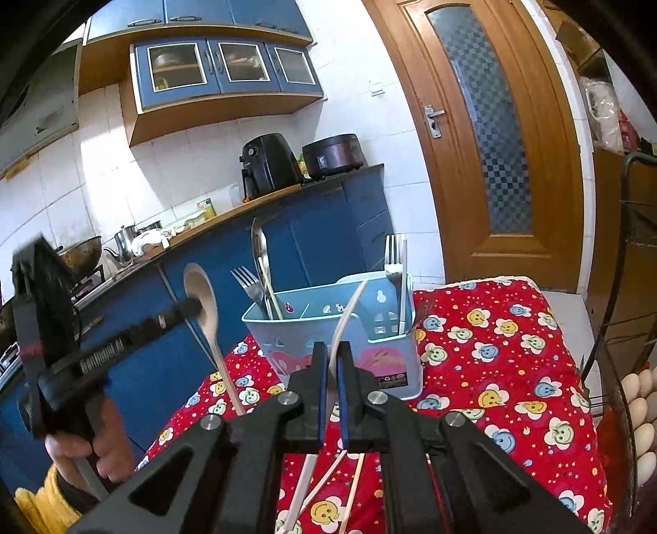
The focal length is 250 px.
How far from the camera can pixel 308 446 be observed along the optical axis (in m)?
0.067

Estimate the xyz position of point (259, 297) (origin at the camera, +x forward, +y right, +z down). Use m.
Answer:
(0.317, -0.091, 0.015)

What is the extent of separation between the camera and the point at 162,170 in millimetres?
891

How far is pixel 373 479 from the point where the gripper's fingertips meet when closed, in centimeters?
16.8

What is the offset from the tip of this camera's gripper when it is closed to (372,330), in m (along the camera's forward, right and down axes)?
(0.173, 0.052, 0.019)

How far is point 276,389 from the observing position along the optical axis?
35.8 cm

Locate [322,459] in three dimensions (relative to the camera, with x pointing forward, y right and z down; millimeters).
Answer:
(223, -8, 186)

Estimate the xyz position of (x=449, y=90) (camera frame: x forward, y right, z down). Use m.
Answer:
(0.842, 0.581, -0.942)

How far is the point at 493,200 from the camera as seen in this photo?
3.366 feet

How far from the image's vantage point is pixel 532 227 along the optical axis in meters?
0.953

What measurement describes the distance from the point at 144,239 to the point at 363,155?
114.7 centimetres

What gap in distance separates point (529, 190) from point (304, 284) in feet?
3.836

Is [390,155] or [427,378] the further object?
[390,155]

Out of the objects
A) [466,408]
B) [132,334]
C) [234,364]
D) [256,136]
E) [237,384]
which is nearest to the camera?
[132,334]

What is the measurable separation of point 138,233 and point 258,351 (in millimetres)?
673

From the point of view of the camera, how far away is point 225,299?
70.4cm

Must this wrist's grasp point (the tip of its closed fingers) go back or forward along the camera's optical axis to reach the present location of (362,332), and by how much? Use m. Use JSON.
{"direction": "forward", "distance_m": 0.104}

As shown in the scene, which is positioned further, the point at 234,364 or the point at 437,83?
the point at 437,83

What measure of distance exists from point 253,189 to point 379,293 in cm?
96.8

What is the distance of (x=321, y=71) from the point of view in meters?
1.136

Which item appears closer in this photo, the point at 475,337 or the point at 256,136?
the point at 475,337

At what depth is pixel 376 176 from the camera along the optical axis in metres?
1.310

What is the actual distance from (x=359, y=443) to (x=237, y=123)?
1.544 m

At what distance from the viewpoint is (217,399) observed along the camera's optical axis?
350 mm

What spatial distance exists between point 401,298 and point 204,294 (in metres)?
0.190

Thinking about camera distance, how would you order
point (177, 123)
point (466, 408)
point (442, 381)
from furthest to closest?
point (177, 123) > point (442, 381) > point (466, 408)

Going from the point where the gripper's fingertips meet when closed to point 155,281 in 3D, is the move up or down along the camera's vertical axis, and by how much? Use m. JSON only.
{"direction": "up", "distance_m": 0.048}
